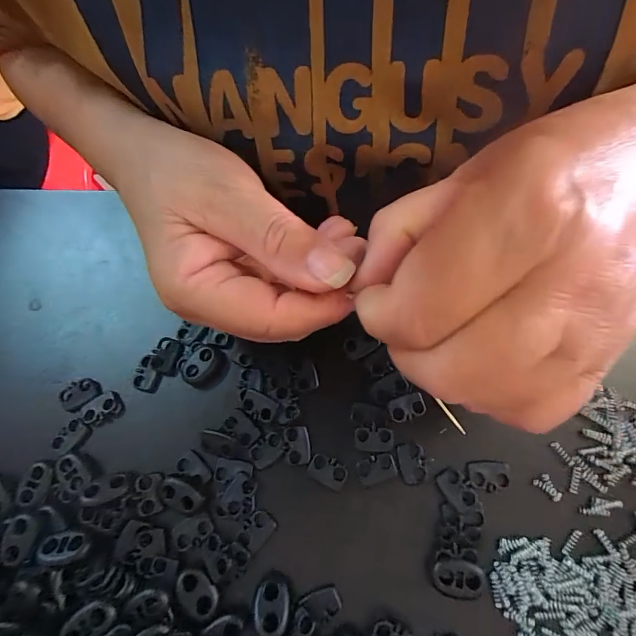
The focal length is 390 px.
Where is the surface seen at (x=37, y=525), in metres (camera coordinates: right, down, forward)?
(-0.122, 0.091, 0.169)

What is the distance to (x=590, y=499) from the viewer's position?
0.548 feet

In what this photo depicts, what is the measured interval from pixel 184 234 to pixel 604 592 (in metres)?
0.22

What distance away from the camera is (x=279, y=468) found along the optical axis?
0.586ft

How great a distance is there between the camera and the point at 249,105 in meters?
0.17

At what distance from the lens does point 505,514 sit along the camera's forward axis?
16.7cm

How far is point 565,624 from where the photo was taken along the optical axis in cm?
15.2

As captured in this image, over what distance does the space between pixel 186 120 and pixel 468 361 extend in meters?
0.16

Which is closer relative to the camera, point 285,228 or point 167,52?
point 285,228

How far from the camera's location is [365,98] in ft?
0.54

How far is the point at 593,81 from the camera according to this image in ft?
0.46

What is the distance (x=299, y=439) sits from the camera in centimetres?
18.2

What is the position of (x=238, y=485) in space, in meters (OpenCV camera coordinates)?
(-0.036, 0.076, 0.176)

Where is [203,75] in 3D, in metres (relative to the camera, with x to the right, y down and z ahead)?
(-0.049, -0.104, 0.165)

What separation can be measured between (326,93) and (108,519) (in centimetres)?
20.8

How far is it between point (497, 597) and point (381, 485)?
0.06 m

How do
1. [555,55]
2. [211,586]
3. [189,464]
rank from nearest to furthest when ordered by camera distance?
1. [555,55]
2. [211,586]
3. [189,464]

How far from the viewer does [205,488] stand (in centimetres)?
17.7

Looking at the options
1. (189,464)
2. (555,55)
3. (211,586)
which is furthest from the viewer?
(189,464)

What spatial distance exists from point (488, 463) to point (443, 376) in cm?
9.5

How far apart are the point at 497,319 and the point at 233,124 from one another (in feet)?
0.46

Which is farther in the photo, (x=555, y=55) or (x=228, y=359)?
(x=228, y=359)

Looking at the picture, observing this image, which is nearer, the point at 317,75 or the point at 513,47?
the point at 513,47
